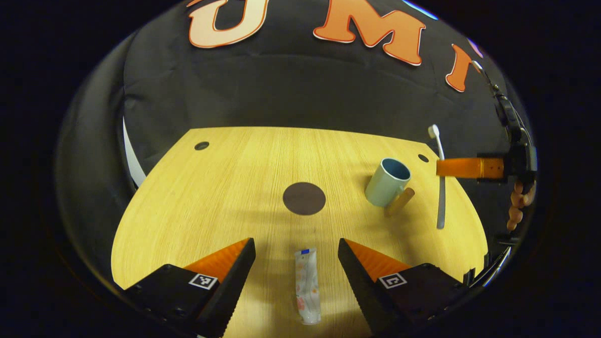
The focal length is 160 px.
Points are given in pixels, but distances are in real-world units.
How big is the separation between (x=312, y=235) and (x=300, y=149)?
0.260m

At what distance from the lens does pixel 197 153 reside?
1.271 feet

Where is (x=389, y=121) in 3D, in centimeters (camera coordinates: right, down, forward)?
(31.9, -19.4, 49.2)

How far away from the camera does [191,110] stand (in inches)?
16.50

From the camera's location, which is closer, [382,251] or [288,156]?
[382,251]

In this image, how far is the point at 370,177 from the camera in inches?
14.43

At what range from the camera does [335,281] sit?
7.15 inches

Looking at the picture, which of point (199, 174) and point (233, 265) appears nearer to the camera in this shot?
point (233, 265)

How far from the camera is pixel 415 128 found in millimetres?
508

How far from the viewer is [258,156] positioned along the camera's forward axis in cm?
39.4

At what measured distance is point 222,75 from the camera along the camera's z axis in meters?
0.356

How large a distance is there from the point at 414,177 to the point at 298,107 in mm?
418

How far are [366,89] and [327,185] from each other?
0.359 metres

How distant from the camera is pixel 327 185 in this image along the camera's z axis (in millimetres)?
335

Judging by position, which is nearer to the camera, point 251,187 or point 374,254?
point 374,254

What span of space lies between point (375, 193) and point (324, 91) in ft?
1.148

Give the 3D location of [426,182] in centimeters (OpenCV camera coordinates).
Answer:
(37.1, 4.0, 36.2)

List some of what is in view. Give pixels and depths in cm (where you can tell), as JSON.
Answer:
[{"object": "cup", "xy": [387, 182], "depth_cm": 26.4}, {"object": "dark round coaster", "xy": [304, 198], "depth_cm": 30.3}, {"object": "toothpaste", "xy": [308, 285]}]
